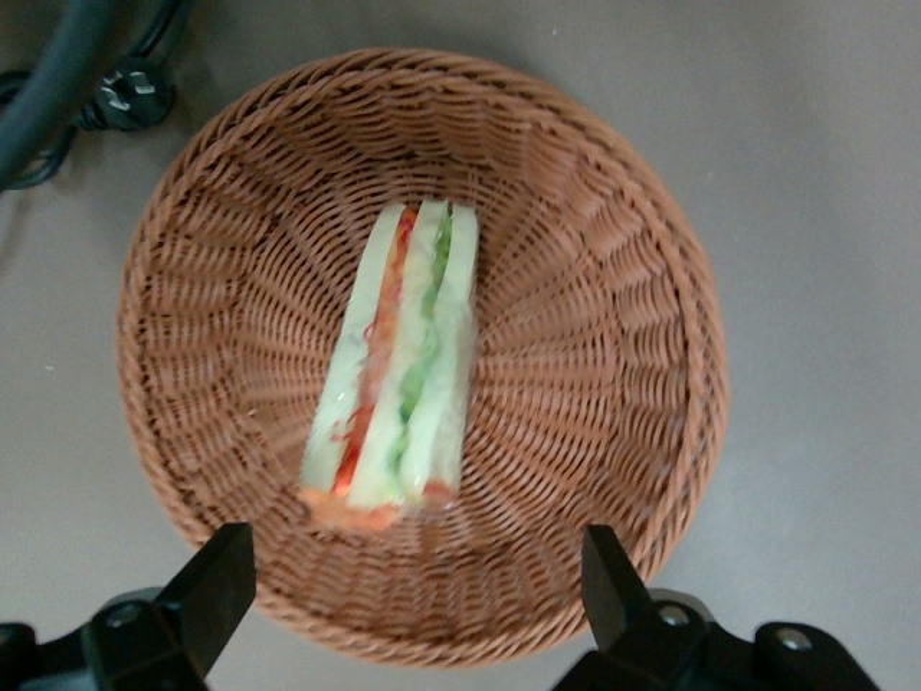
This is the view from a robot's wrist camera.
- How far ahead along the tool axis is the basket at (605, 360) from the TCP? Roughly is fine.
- 5 inches
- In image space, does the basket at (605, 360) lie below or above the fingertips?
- above
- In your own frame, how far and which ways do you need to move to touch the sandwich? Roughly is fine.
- left: 1 inch, up: 1 inch, forward: 2 inches
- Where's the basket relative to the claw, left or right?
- right
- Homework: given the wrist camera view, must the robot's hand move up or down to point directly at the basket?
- up
